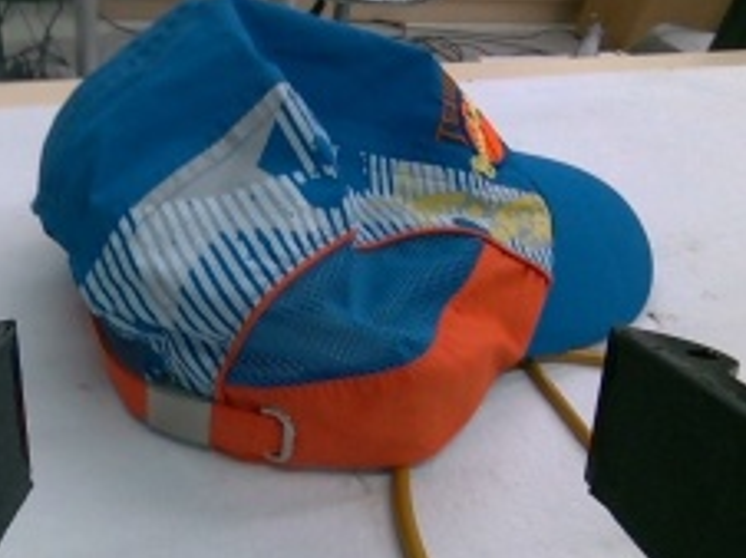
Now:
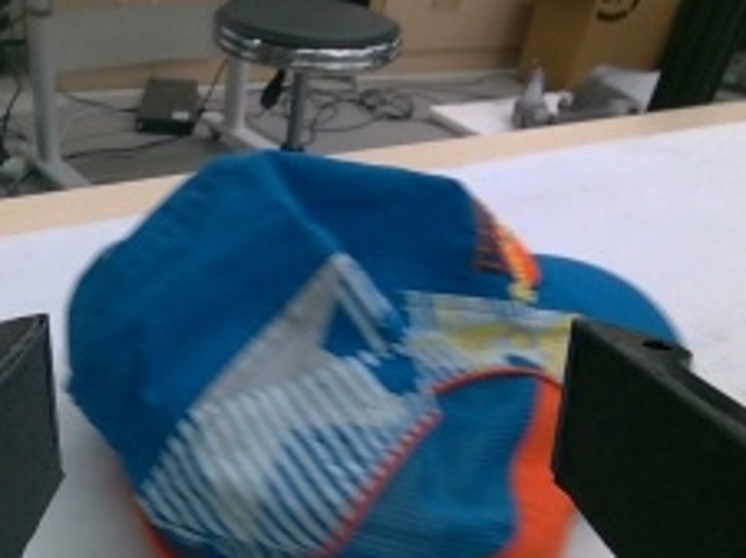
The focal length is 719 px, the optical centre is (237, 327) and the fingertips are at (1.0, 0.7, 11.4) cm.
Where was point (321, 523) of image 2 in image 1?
[233, 309]
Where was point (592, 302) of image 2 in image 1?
[559, 190]
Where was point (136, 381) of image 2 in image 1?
[87, 186]
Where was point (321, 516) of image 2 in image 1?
[234, 303]
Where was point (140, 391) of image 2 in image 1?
[89, 194]
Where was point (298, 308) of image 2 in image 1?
[239, 129]
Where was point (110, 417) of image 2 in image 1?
[64, 222]
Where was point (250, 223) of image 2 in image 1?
[204, 52]
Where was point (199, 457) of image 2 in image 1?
[133, 249]
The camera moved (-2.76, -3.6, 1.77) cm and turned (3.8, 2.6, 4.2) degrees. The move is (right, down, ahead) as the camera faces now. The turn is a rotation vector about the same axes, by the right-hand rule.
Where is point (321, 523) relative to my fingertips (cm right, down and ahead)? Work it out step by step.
Match in image 1: (233, 309)
Lens distortion: small
Without the rotation = (233, 309) rotated by (-3.8, -2.6, -4.2) degrees = (201, 358)
Shift in y = 358 - 523 = -165 px
Pixels from centre = 358 - 327 = 31 px
Depth = (focal length · move down - pixels from centre · move ahead) / shift = (719 · (-3.6) - 31 · 1.77) / (-165) = (-2588.4 - 54.87) / (-165) = -2643.27 / (-165) = 16.0 cm
Right of the camera = (x - centre x) · depth / focal length = (321 - 237) · 16.0 / 719 = 1.9 cm
Down from the camera = (y - centre y) · depth / focal length = (523 - 327) · 16.0 / 719 = 4.4 cm
Offset = (right, down, depth) - fingertips = (1.9, 4.4, 16.0) - (1.0, 0.7, 11.4) = (0.9, 3.7, 4.6) cm
Would closing now pinch that exact spot? no
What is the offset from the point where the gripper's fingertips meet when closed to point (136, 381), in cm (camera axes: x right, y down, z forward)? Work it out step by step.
Match in image 1: (87, 186)
Lens distortion: small
Without the rotation = (87, 186) rotated by (-3.8, -2.6, -4.2) degrees = (46, 246)
Shift in y = 246 - 381 = -135 px
Pixels from centre = 246 - 327 = -81 px
Depth = (focal length · move down - pixels from centre · move ahead) / shift = (719 · (-3.6) - (-81) · 1.77) / (-135) = (-2588.4 - (-143.37)) / (-135) = -2445.03 / (-135) = 18.1 cm
Right of the camera = (x - centre x) · depth / focal length = (136 - 237) · 18.1 / 719 = -2.5 cm
Down from the camera = (y - centre y) · depth / focal length = (381 - 327) · 18.1 / 719 = 1.4 cm
Offset = (right, down, depth) - fingertips = (-2.5, 1.4, 18.1) - (1.0, 0.7, 11.4) = (-3.5, 0.7, 6.7) cm
Would closing now pinch that exact spot? no
